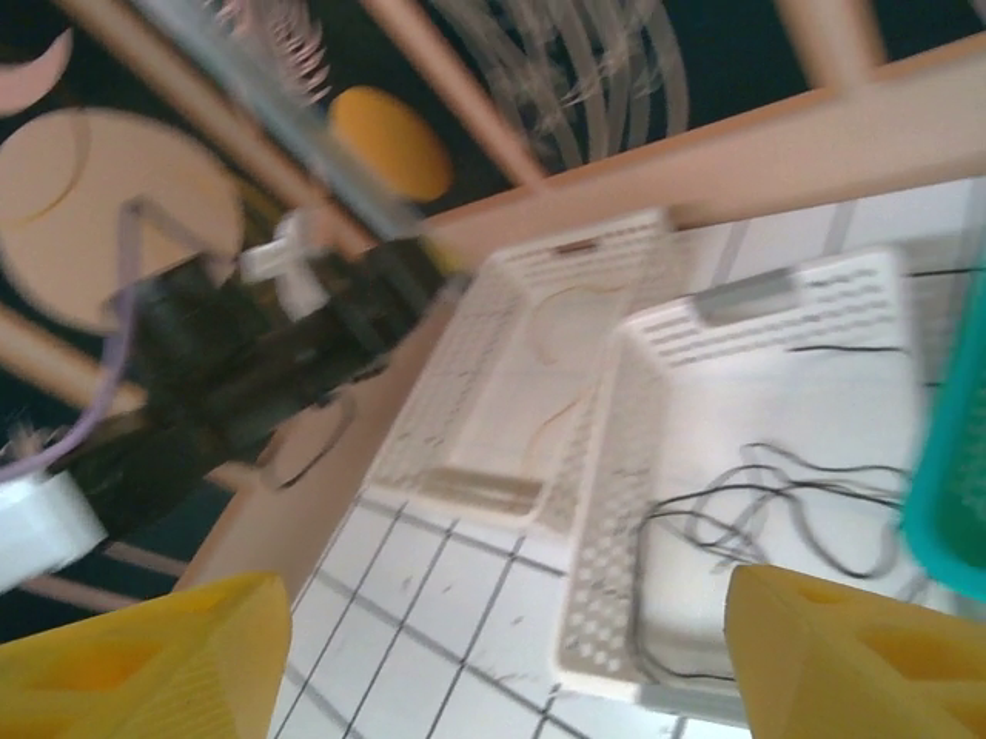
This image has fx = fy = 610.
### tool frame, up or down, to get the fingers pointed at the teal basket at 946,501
down

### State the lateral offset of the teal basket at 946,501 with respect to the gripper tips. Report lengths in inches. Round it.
8 inches right

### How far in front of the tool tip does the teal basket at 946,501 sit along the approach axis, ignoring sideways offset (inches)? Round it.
6 inches

